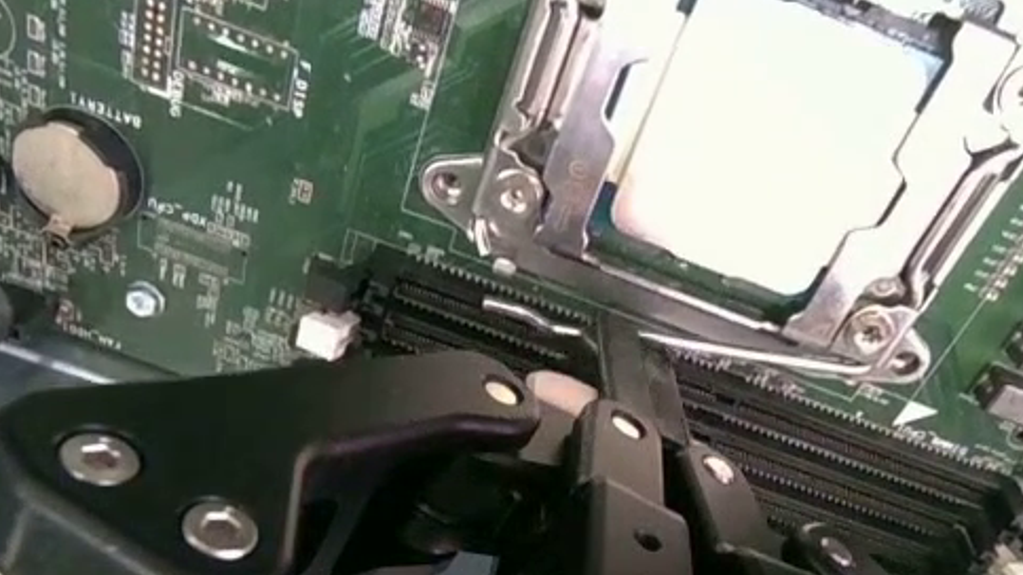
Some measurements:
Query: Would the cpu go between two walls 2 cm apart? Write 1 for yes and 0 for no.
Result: 0
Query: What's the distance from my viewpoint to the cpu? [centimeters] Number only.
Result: 13.5
